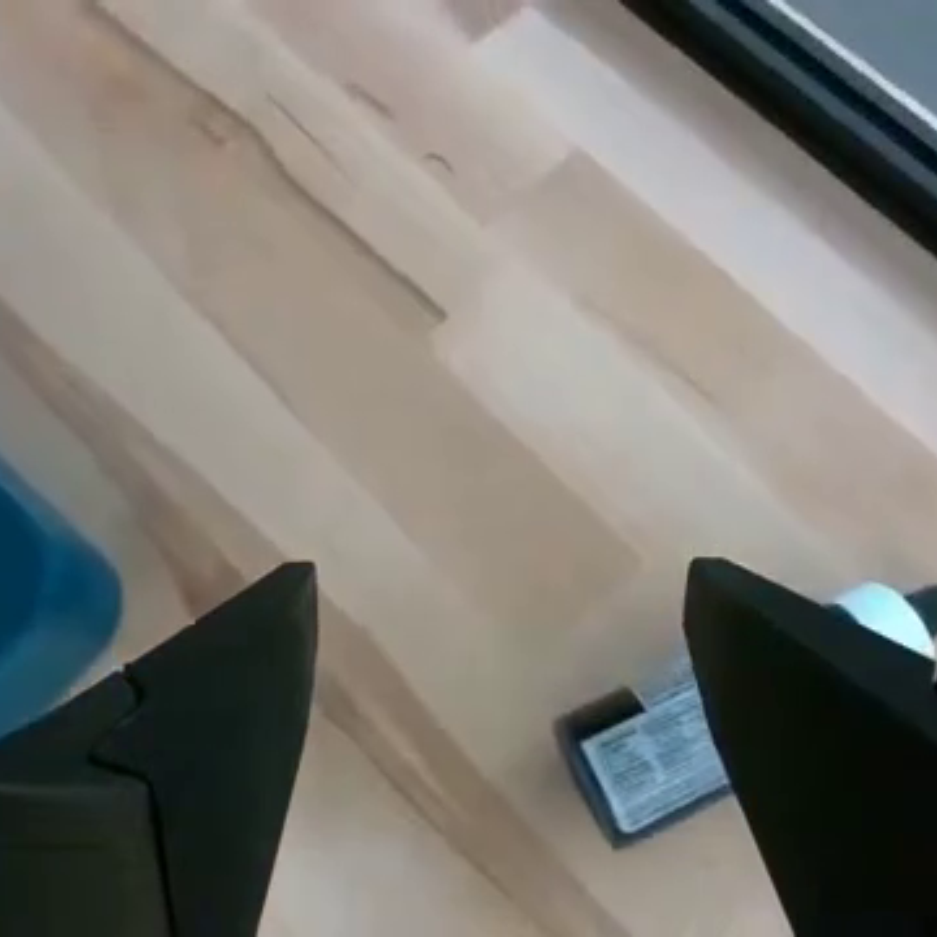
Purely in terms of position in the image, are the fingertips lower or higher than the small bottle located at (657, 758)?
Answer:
higher
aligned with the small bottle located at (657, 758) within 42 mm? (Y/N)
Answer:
N
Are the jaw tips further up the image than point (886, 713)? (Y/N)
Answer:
Y
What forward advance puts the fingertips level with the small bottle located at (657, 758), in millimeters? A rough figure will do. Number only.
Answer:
69
